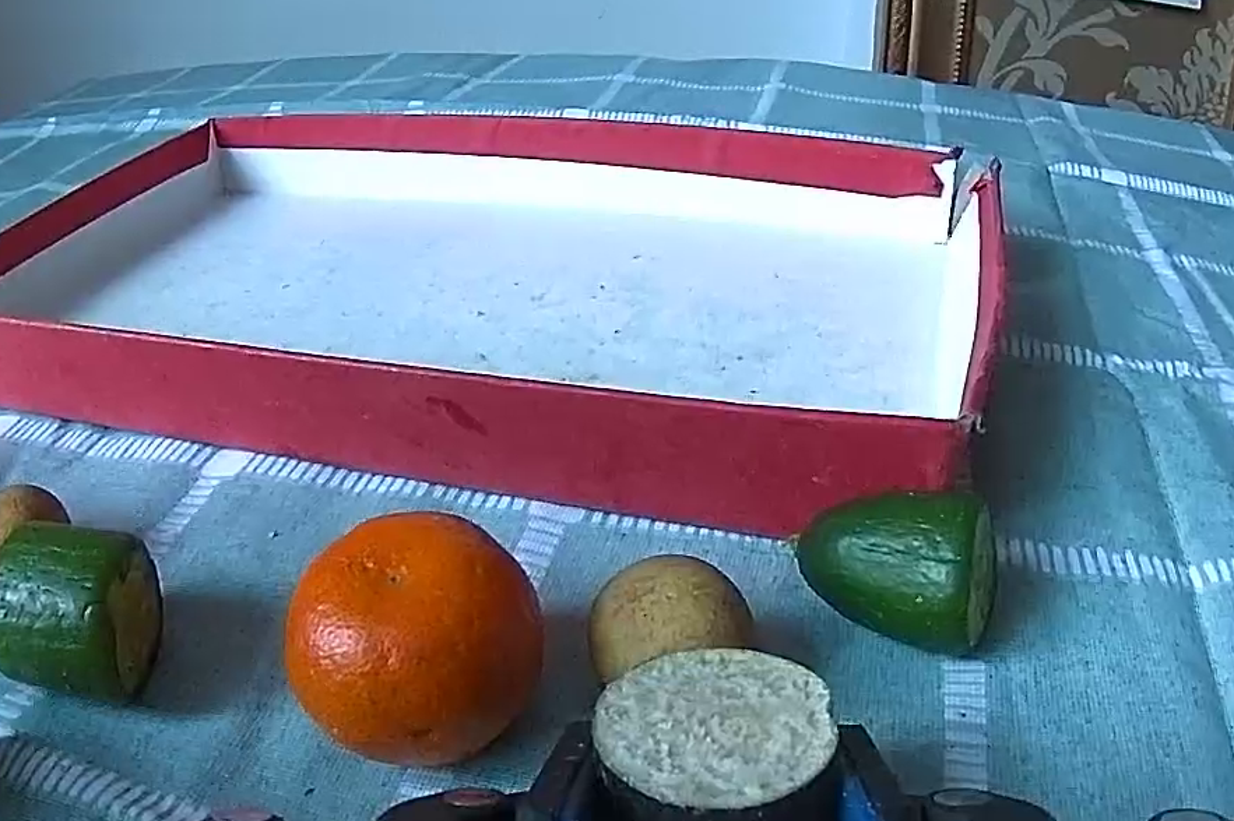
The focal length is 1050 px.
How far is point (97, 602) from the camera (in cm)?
16.4
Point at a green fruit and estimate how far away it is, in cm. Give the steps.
Pixel: (907, 567)
Edges: (802, 573), (994, 573)
Apparent size = 994 - 802 = 192 px
Real size ≈ 3.7 cm
Depth = focal length · real size / apparent size = 1050 · 3.7 / 192 = 20.2 cm
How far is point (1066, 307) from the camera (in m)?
0.34
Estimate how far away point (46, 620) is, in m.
0.16
